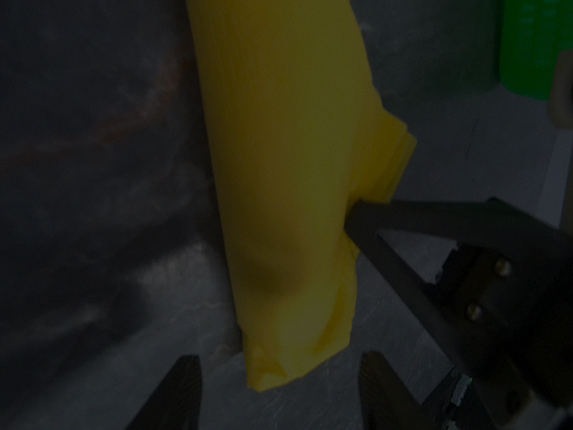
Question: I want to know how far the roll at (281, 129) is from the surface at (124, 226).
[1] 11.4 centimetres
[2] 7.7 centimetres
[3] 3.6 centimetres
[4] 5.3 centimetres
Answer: [4] 5.3 centimetres

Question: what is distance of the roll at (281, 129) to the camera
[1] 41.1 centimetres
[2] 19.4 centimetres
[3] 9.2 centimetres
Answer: [3] 9.2 centimetres

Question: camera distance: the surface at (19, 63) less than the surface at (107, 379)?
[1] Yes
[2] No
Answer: [1] Yes

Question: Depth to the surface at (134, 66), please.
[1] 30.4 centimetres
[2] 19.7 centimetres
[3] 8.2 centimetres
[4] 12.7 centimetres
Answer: [3] 8.2 centimetres

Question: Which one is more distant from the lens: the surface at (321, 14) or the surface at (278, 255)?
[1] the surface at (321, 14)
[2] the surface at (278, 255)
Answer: [2] the surface at (278, 255)

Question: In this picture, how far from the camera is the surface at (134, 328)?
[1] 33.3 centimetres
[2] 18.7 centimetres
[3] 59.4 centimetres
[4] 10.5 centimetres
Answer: [4] 10.5 centimetres

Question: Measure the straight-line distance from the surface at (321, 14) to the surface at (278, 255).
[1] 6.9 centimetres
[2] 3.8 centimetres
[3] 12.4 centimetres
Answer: [1] 6.9 centimetres

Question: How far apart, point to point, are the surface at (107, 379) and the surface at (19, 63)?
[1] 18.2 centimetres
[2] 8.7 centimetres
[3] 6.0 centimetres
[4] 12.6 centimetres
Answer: [2] 8.7 centimetres

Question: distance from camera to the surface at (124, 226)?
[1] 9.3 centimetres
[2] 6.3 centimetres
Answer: [1] 9.3 centimetres

